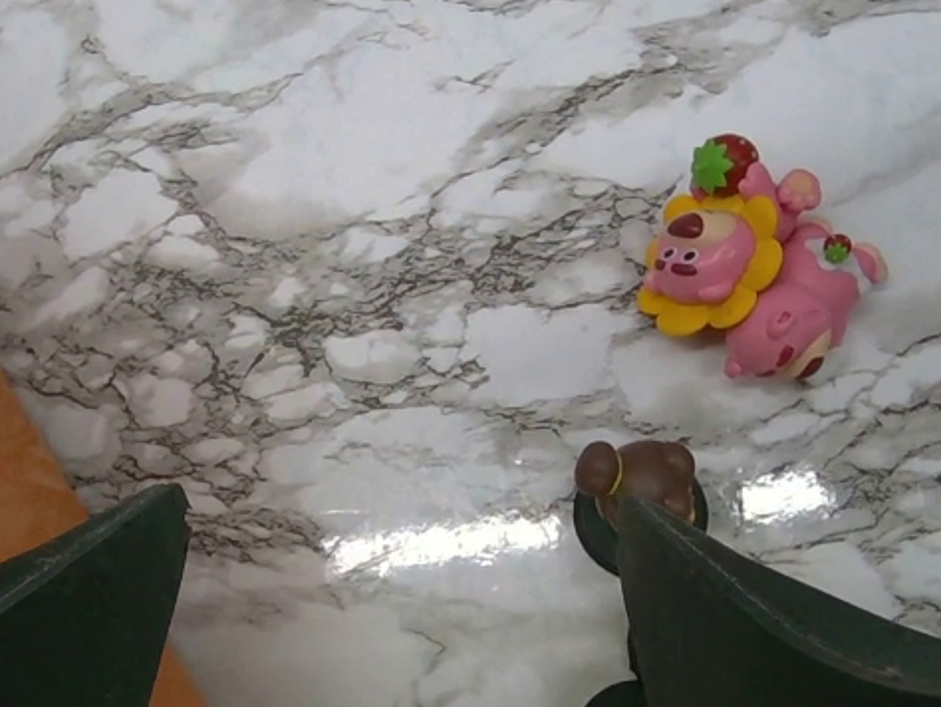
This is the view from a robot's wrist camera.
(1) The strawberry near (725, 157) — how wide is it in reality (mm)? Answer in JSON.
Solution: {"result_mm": 19}
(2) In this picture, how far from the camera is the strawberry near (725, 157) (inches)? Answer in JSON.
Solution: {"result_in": 10}
